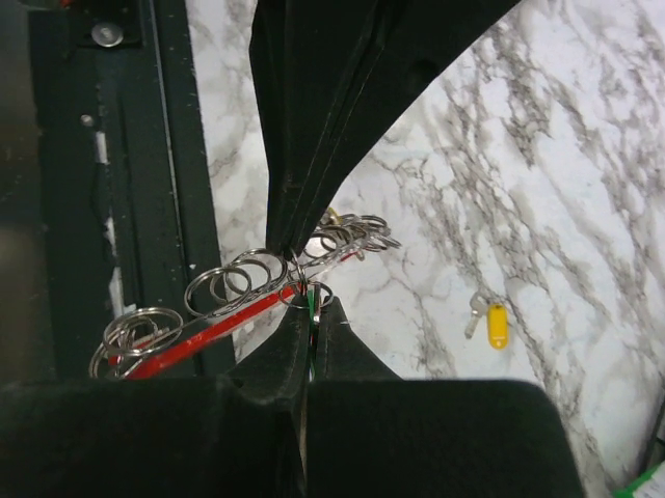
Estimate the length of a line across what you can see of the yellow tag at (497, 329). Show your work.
Physical size ≈ 4.8 cm
Edges: (496, 304), (499, 348)
Apparent size = √((499 − 496)² + (348 − 304)²) = 44 px
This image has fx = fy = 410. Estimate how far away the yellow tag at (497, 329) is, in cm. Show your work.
Depth = focal length × physical size / apparent size = 410 × 4.8 / 44 = 44.7 cm
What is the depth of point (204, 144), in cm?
43.9
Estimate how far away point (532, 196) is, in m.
0.489
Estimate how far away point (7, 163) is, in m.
0.399
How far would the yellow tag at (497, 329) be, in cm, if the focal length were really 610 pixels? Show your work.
Depth = focal length × physical size / apparent size = 610 × 4.8 / 44 = 66.5 cm
